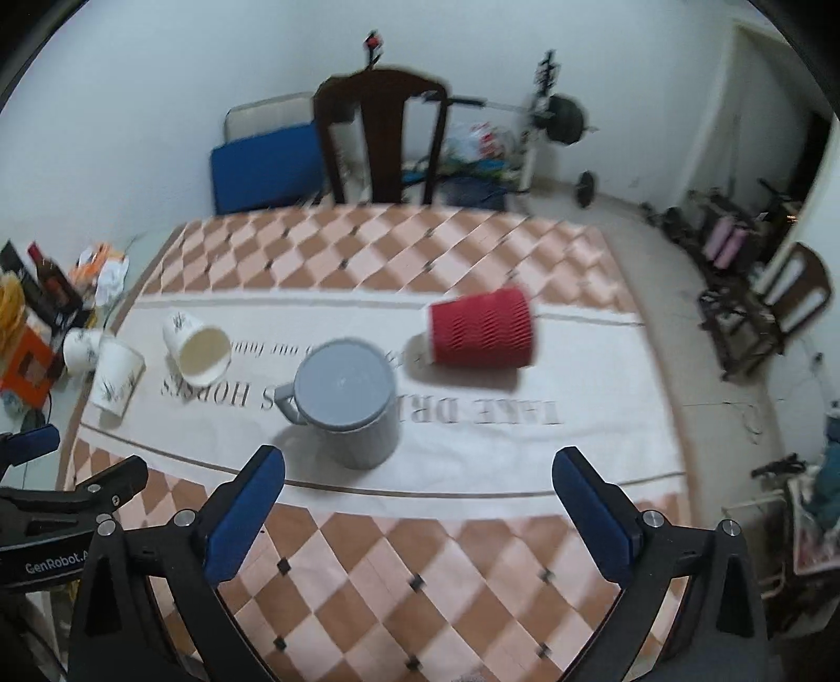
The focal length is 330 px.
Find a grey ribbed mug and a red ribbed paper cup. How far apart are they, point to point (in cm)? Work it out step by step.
Grey ribbed mug: at (347, 409), depth ≈ 21.4 cm
Red ribbed paper cup: at (483, 328), depth ≈ 29.7 cm
Offset in the image plane ≈ 12.6 cm
Depth offset = 29.7 - 21.4 = 8.3 cm
Distance = √(offset in the image plane² + depth offset²) = √(12.6² + 8.3²) = 15.1 cm
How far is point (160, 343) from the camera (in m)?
0.352
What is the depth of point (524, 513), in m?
0.264
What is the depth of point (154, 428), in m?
0.286
